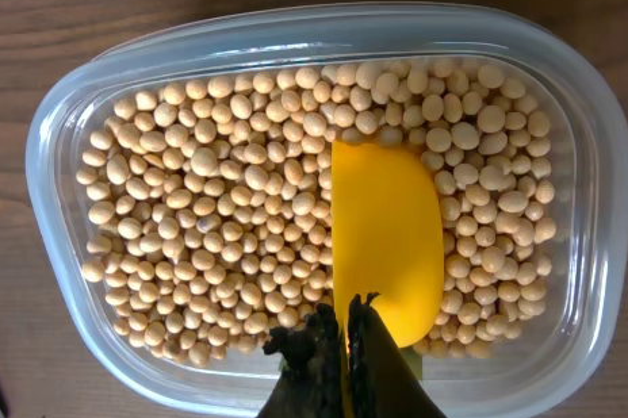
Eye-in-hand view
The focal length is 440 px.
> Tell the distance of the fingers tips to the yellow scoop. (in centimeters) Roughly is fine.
3cm
